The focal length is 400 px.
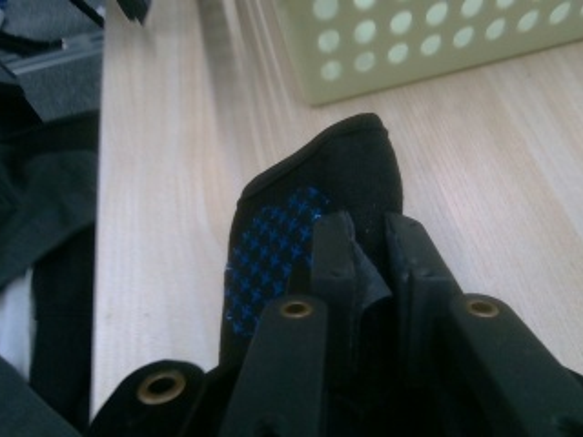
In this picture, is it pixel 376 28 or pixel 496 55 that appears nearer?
pixel 376 28

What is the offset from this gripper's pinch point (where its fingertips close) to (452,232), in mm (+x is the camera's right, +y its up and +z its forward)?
(45, 3, 41)

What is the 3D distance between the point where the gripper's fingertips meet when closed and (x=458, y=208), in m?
0.068

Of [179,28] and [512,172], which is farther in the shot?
[179,28]

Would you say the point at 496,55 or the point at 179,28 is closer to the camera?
the point at 496,55

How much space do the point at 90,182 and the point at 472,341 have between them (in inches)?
12.13

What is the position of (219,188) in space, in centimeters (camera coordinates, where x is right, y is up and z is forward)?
(-3.1, 1.3, 17.8)

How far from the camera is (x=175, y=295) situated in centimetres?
15.9

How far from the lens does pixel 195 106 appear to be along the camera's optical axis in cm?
20.2

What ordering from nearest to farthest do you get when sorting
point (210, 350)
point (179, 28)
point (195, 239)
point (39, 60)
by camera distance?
point (210, 350), point (195, 239), point (179, 28), point (39, 60)

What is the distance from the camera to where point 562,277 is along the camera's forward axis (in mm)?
138

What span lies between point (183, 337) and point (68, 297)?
0.484 ft

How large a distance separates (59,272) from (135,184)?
123 millimetres

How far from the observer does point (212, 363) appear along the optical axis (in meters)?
0.145

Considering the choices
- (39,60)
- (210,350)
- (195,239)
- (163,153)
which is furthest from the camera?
(39,60)

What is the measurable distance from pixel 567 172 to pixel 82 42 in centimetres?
139.8

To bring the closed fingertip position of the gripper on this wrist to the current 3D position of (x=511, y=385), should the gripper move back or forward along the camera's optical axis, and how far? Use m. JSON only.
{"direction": "back", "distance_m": 0.062}

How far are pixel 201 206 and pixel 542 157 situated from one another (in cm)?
14.8

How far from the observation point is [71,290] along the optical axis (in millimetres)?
262

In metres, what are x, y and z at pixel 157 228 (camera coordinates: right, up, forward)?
(-0.057, -0.004, 0.174)

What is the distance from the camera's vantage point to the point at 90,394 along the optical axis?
23.5cm

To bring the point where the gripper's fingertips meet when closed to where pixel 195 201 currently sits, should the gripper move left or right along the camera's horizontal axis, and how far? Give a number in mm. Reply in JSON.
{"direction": "left", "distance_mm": 60}

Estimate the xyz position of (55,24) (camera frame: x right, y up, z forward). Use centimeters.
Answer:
(-72.8, 60.3, 129.1)

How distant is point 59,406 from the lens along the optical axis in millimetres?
231

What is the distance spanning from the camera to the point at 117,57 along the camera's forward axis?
0.228 meters

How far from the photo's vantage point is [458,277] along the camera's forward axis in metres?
0.144

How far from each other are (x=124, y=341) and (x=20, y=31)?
152.3 cm
